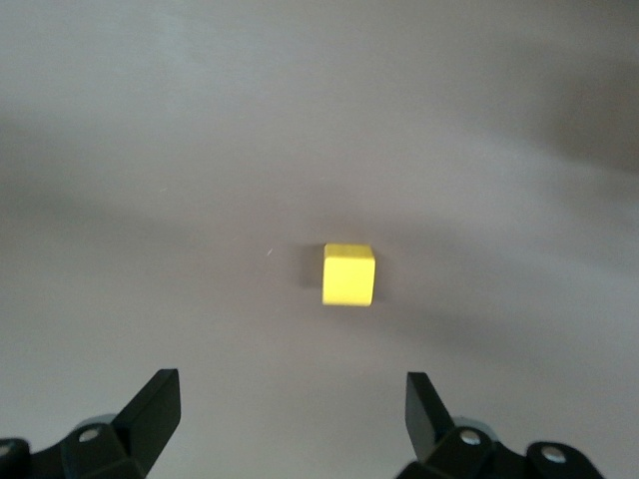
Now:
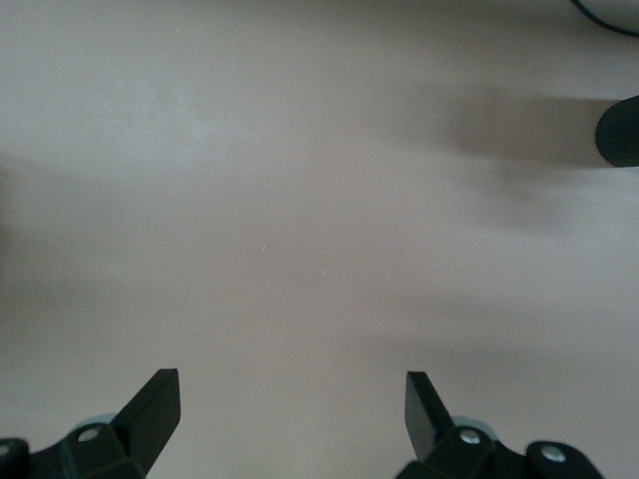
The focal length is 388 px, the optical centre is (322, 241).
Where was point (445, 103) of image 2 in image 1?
[553, 76]
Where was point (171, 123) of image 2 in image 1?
[150, 54]
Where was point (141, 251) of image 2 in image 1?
[101, 233]
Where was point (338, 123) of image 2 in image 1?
[395, 86]
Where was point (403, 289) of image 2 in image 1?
[444, 320]
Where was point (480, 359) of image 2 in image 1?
[520, 409]
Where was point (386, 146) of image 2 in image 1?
[457, 129]
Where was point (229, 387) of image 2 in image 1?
[208, 407]
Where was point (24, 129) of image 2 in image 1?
out of view
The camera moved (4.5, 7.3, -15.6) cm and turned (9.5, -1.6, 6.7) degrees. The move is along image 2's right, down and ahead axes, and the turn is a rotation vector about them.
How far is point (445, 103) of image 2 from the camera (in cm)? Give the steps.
Match in image 1: (553, 76)
Lens distortion: small
With the camera's turn undone = (553, 76) rotated by (-9.5, 1.6, -6.7) degrees = (537, 121)
Shift in x = 537 - 445 = 92 px
Pixels from centre = 537 - 322 = 215 px
Depth = (focal length × move right - pixels from centre × move ahead) / shift = (388 × 4.5 - 215 × (-15.6)) / 92 = (1746 - (-3354)) / 92 = 5100 / 92 = 55.4 cm
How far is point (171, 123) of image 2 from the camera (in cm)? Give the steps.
Match in image 1: (150, 54)
Lens distortion: small
With the camera's turn undone = (150, 54) rotated by (-9.5, 1.6, -6.7) degrees = (157, 148)
Shift in y = 148 - 123 = 25 px
Pixels from centre = 148 - 241 = -93 px
Depth = (focal length × move down - pixels from centre × move ahead) / shift = (388 × 7.3 - (-93) × (-15.6)) / 25 = (2832.4 - 1450.8) / 25 = 1381.6 / 25 = 55.3 cm
